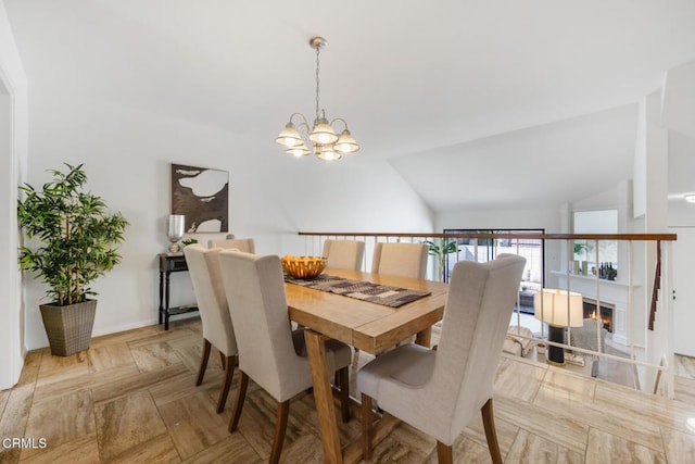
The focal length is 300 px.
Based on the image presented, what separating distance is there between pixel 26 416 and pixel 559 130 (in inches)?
231

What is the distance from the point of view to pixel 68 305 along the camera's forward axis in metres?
2.38

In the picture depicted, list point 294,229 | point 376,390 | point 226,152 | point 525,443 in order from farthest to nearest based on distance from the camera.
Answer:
point 294,229, point 226,152, point 525,443, point 376,390

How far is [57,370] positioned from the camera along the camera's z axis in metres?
2.19

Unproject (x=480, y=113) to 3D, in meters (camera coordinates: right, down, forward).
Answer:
(1.48, -1.32, 3.30)

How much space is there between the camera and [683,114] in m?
2.65

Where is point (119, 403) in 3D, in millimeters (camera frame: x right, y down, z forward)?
(-1372, 1035, 1785)

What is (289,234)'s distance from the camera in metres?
4.38

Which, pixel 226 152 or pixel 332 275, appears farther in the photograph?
pixel 226 152

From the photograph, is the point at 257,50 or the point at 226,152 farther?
the point at 226,152

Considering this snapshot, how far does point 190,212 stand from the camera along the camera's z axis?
339 cm

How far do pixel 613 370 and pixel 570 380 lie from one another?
322 centimetres

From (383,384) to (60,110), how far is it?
3.53m

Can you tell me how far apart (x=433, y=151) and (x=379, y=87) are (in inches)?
115

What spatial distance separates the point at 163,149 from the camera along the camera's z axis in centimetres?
323

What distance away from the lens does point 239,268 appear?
128cm

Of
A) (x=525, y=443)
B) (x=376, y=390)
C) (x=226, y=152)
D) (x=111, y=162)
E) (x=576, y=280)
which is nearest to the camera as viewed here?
(x=376, y=390)

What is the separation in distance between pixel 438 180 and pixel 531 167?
1693 mm

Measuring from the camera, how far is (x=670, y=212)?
4633 millimetres

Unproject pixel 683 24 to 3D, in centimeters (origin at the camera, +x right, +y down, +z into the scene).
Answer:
(215, -133, 190)

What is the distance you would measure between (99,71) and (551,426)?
12.8 feet

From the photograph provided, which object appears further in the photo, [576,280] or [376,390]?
[576,280]

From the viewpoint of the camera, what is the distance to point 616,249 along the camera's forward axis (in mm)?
5559
